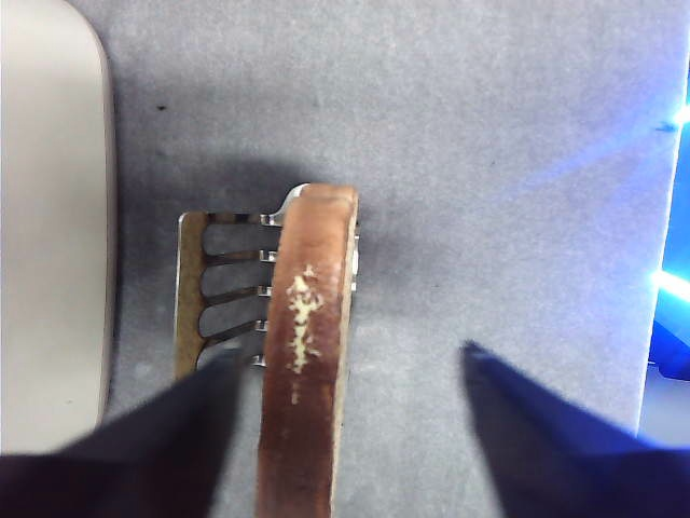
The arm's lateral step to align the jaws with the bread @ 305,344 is 0.011 meters to the left.
